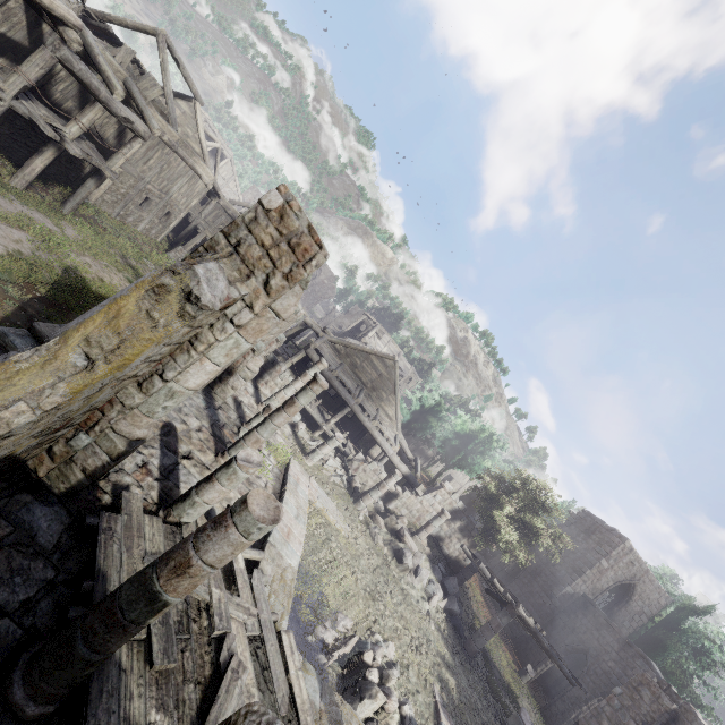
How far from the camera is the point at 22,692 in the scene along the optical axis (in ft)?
12.7

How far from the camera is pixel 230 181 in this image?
5328cm

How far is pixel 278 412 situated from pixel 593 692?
24.2 meters

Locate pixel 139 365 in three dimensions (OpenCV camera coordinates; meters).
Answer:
(-3.13, 0.04, 5.10)

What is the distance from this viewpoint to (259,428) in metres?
10.8

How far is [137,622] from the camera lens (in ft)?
12.9

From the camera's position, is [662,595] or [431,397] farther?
[431,397]

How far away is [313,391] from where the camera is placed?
427 inches

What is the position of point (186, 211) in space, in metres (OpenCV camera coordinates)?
(-12.18, -10.46, 25.06)

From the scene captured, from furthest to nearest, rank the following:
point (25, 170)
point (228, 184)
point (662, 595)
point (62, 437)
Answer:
point (228, 184) → point (662, 595) → point (25, 170) → point (62, 437)

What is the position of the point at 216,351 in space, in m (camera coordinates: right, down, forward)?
(-2.43, -0.18, 6.05)

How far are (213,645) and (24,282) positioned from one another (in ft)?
34.8

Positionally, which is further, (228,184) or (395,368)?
(228,184)

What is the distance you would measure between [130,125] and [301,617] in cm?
1865

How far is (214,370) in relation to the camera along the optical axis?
6.26 m

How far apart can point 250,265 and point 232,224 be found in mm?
657

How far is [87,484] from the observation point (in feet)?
19.7

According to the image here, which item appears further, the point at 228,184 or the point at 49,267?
the point at 228,184

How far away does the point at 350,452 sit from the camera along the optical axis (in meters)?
23.6

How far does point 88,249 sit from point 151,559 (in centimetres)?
1386

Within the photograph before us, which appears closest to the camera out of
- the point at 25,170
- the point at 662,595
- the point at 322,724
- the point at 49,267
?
the point at 322,724

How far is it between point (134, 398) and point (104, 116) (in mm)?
17064

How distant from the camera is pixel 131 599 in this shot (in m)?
3.91
